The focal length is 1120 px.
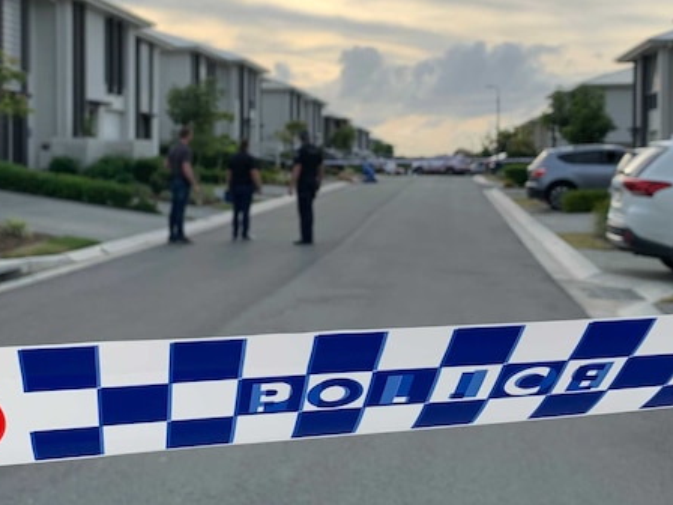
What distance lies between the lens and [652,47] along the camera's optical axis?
45.1 meters

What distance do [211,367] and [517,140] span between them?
7721 cm

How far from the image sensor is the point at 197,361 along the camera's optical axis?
337cm

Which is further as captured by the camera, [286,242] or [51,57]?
[51,57]

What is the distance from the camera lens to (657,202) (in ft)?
45.3

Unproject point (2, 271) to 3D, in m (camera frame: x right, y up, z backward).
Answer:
(-4.50, -0.25, -14.95)

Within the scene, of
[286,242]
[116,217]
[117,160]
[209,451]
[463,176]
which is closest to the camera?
[209,451]

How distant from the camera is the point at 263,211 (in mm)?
30376

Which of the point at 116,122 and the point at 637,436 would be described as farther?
the point at 116,122

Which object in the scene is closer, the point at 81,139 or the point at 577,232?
the point at 577,232

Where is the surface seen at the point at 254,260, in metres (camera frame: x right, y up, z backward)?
(-1.19, -0.12, -16.23)

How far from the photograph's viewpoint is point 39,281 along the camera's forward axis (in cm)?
1415

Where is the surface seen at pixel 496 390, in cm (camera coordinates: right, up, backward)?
(52, -45, -371)

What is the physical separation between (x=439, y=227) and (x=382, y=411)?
2017cm

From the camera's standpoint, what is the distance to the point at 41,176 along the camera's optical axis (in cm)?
2725

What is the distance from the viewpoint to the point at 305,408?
3516 mm

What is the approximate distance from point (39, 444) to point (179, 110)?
37429 mm

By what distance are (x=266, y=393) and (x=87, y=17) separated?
34.9 meters

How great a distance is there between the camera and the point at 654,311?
11.0 meters

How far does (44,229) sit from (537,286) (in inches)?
411

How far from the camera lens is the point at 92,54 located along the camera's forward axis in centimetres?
3696

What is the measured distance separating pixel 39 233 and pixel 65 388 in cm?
1698

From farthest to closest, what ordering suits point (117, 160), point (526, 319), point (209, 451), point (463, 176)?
point (463, 176)
point (117, 160)
point (526, 319)
point (209, 451)
